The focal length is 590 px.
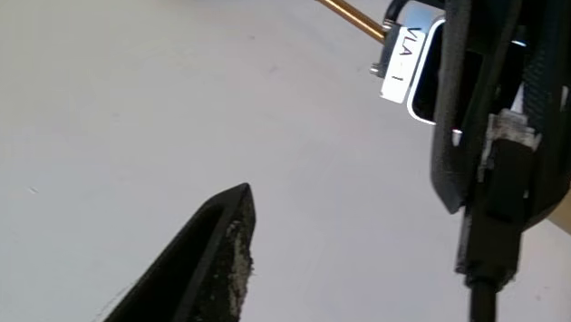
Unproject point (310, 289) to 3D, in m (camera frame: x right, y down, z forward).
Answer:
(0.021, 0.107, 0.487)

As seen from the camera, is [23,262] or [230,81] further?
[230,81]

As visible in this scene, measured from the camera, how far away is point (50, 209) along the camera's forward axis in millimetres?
468

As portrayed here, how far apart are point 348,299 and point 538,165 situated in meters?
0.38

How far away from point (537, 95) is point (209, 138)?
0.42 m

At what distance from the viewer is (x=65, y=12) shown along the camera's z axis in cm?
57.2

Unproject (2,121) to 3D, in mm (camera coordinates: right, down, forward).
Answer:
(-208, -27, 497)

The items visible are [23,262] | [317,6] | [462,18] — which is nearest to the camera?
[462,18]

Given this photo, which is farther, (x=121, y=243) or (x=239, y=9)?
(x=239, y=9)

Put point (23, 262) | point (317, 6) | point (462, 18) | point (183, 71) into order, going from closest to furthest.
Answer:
point (462, 18), point (23, 262), point (183, 71), point (317, 6)

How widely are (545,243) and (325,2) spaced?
33.6 cm

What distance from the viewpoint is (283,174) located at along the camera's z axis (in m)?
0.54

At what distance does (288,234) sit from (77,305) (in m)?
0.17

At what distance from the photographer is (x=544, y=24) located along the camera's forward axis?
149 mm

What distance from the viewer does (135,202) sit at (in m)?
0.49

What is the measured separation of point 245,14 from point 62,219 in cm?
28.4

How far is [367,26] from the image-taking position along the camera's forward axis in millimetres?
593

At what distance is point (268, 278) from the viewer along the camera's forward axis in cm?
48.3

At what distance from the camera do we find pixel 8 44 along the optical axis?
1.759 feet

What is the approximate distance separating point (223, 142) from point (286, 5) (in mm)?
200

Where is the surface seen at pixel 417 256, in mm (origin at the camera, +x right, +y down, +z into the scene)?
(122, 88, 536)

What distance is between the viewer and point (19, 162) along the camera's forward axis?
0.48 metres
